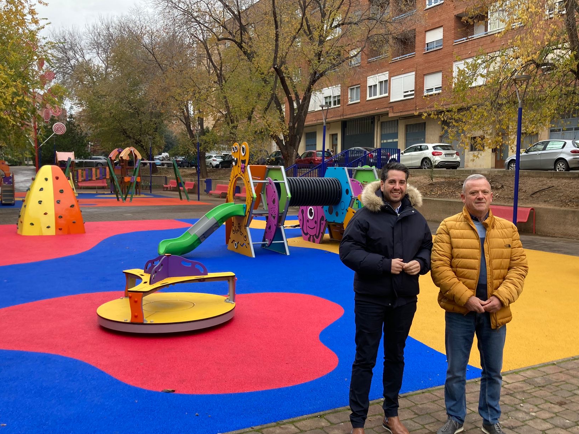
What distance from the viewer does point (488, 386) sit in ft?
12.3

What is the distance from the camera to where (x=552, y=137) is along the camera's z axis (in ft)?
102

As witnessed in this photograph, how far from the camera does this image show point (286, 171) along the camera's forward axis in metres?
25.2

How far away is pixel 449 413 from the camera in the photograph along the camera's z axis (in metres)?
3.75

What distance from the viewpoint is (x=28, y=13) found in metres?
19.9

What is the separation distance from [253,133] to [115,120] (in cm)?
1554

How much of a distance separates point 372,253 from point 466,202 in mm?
744

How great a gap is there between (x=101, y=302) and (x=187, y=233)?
3.59 metres

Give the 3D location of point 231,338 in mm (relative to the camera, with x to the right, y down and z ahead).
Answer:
(-604, 1273, 5930)

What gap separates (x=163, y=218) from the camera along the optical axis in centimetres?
1964

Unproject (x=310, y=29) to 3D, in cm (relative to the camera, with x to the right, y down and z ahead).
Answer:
(90, -800, 2430)

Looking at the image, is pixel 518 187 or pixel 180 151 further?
pixel 180 151

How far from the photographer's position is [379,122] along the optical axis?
43444mm

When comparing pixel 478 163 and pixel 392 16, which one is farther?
pixel 478 163

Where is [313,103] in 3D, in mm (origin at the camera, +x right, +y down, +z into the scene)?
(2187, -10199, 51031)

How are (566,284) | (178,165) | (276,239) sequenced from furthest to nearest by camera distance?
(178,165), (276,239), (566,284)

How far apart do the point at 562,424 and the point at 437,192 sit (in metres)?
17.5

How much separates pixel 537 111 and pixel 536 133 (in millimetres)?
586

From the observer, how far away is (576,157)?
20.8 meters

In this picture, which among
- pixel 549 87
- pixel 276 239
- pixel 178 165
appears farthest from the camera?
pixel 178 165

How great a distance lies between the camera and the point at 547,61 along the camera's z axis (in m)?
15.5

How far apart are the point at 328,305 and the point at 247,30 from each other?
21.8 metres
